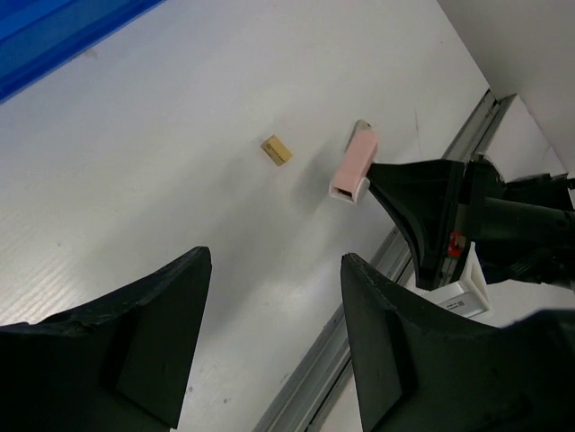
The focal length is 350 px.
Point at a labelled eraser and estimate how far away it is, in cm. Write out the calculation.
Position in the image: (272, 146)
Edge pixels: (267, 140), (285, 161)
Apparent span = sqrt((285 - 267)^2 + (161 - 140)^2) = 28 px
Actual span: about 3.1 cm
Distance = focal length * actual span / apparent span = 350 * 3.1 / 28 = 38.8 cm
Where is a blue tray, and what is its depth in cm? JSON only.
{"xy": [42, 31], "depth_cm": 26.9}
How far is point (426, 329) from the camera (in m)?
0.066
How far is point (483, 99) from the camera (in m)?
0.659
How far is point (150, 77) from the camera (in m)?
0.361
